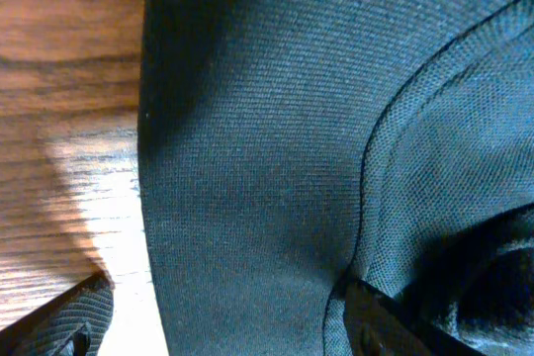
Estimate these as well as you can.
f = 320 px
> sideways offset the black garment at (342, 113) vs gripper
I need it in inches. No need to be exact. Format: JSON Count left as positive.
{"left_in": -1}
